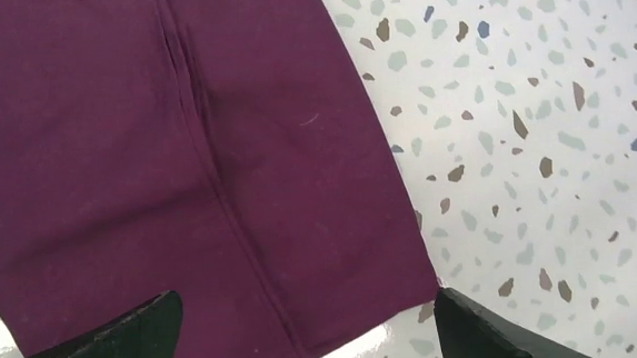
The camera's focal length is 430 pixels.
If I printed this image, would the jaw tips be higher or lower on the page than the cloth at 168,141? Lower
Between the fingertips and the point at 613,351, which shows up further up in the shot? The fingertips
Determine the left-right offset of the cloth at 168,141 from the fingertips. Left 10.5 centimetres
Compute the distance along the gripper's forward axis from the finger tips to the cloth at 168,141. 16.3 centimetres
